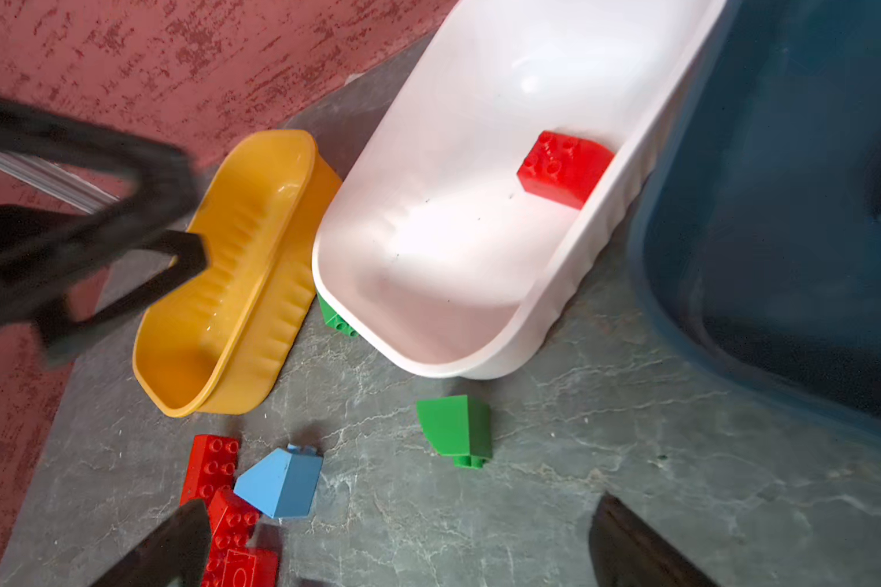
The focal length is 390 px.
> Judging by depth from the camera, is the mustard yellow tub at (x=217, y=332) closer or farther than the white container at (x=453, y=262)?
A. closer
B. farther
B
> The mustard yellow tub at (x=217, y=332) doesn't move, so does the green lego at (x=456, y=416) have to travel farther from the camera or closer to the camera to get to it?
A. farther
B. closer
A
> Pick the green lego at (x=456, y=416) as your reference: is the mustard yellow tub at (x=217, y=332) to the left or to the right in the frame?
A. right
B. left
B
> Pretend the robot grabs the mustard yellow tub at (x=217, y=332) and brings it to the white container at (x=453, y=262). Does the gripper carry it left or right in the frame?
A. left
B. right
B
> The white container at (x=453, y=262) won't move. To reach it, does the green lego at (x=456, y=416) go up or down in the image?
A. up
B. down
A
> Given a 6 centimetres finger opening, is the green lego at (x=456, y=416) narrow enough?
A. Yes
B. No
A
